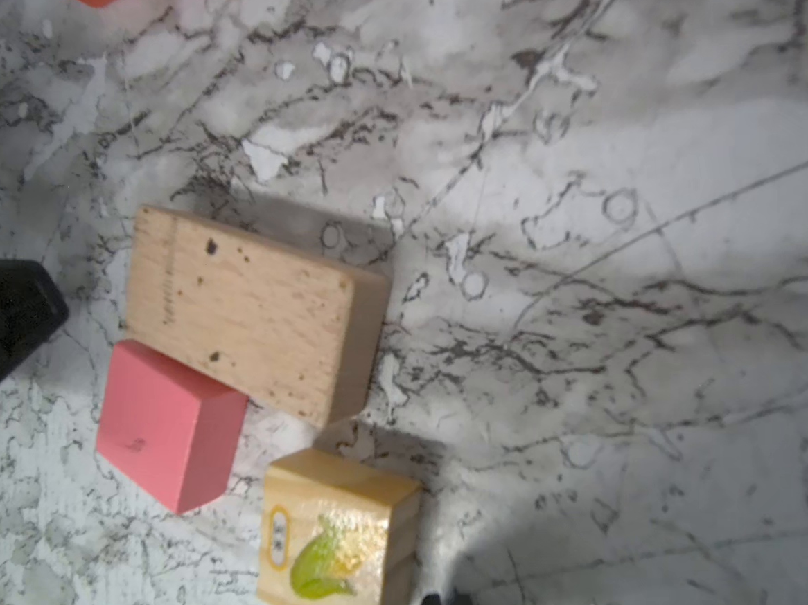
> If only the right half of the picture were kept, would the tan wood block at pixel (x=268, y=316) be cropped out?
[1] no [2] yes
[2] yes
> Suppose the right side of the image were blacked out. Would the tan wood block at pixel (x=268, y=316) be hidden?
[1] no [2] yes
[1] no
